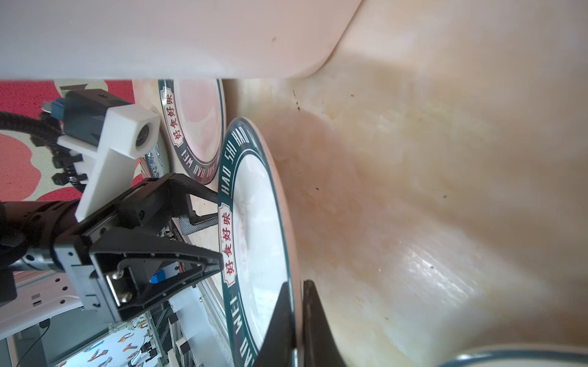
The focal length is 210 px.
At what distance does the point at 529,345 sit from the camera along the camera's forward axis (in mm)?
83

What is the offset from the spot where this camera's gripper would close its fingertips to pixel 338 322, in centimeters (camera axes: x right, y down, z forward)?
(3.3, 5.8, 6.8)

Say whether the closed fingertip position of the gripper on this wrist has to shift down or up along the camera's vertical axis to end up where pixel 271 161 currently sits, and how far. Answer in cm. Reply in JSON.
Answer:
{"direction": "up", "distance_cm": 5.6}

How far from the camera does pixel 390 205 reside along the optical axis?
111 millimetres

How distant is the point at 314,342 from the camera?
61 millimetres

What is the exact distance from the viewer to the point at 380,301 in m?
0.130

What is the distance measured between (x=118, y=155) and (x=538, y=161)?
0.786ft

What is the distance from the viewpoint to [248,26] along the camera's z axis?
0.226 ft

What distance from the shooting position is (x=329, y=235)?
14.7 centimetres

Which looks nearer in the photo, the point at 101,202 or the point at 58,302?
the point at 101,202

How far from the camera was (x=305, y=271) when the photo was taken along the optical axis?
0.177 metres

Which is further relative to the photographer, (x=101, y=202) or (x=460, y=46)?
(x=101, y=202)

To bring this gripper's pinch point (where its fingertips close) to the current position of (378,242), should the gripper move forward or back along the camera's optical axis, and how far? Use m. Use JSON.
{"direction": "forward", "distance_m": 0.027}

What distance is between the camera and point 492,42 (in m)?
0.072

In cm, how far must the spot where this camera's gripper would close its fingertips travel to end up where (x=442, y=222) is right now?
7.5

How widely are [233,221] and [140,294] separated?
0.084 meters

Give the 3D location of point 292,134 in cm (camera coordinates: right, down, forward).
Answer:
(-0.4, -2.8, 15.0)

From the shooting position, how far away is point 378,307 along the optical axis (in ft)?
0.434

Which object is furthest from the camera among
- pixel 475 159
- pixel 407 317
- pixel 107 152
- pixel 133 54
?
pixel 107 152

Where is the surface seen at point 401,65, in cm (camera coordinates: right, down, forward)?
(4.6, -4.6, 9.2)

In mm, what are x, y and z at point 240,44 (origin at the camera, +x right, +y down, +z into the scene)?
(-21, -44, 74)

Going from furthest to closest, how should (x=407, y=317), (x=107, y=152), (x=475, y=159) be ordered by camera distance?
(x=107, y=152), (x=407, y=317), (x=475, y=159)

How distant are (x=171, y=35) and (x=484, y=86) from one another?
10.6cm

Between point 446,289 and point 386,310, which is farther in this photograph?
point 386,310

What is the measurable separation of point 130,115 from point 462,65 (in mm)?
194

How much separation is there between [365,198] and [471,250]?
0.167 feet

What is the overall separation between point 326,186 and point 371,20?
0.087 m
